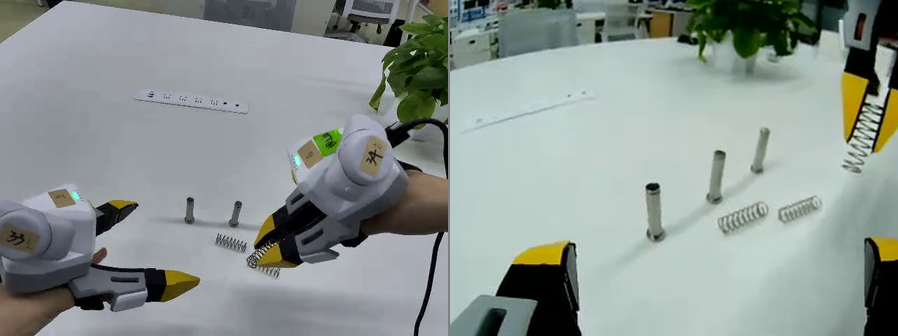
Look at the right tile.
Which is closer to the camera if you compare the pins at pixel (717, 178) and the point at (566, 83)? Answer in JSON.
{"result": "pins at pixel (717, 178)"}
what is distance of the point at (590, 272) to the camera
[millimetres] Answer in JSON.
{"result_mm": 200}
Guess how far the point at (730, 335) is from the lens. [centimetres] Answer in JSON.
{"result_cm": 15.8}
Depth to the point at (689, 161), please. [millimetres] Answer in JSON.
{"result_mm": 338}
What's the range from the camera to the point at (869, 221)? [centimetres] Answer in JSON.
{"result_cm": 23.6}
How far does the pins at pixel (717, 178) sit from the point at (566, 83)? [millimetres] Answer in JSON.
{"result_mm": 477}
